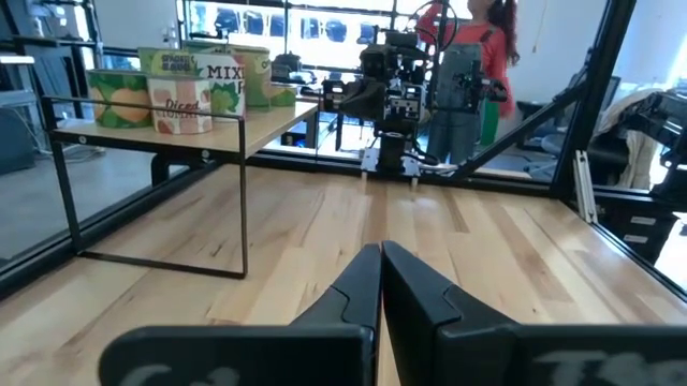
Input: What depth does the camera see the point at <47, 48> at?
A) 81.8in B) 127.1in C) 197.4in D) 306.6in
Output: B
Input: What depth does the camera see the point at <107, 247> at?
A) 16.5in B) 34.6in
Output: A
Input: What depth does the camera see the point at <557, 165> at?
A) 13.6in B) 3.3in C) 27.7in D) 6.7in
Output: C
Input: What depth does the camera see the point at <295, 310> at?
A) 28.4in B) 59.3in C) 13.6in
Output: C
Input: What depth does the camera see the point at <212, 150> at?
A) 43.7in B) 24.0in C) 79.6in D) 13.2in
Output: D
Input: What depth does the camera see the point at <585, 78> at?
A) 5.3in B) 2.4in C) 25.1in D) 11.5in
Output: C
